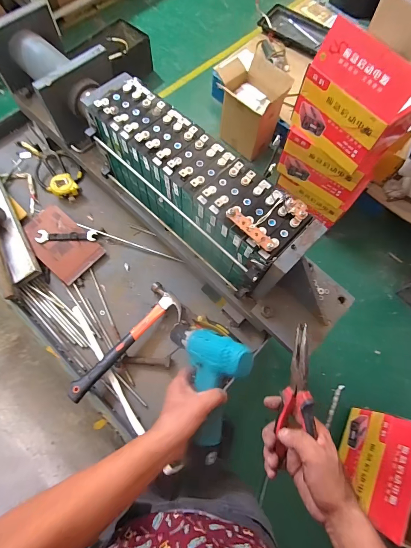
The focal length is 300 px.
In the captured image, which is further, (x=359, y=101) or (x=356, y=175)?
(x=356, y=175)

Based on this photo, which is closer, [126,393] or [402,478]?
[126,393]

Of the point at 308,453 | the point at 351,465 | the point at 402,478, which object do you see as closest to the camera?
the point at 308,453

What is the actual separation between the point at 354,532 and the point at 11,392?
1245 mm

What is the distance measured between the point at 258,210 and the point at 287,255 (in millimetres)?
103

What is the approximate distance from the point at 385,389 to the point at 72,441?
1.503m

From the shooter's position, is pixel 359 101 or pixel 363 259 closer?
pixel 359 101

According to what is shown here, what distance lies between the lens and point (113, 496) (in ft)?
1.148

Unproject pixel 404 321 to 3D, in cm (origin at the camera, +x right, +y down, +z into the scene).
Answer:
(101.1, 24.2, 154.2)

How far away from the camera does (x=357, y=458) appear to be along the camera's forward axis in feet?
3.839

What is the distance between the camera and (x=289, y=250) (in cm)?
54.3

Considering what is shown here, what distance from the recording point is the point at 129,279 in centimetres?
82.1

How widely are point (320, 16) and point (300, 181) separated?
1.365m

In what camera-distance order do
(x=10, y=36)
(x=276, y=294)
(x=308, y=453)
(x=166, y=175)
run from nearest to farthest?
(x=308, y=453) < (x=166, y=175) < (x=276, y=294) < (x=10, y=36)

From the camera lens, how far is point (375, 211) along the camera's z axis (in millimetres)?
1610

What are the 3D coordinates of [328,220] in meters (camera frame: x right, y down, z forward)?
(0.625, -0.272, 1.539)

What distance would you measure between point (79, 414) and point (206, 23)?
2.596 m

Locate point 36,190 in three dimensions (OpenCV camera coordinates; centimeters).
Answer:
(-50.1, -24.9, 90.1)

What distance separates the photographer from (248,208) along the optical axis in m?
0.569

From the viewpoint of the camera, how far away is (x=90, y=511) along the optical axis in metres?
0.333

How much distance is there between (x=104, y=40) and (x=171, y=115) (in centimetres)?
165.5

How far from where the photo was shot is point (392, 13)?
999mm

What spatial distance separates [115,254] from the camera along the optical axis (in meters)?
0.839
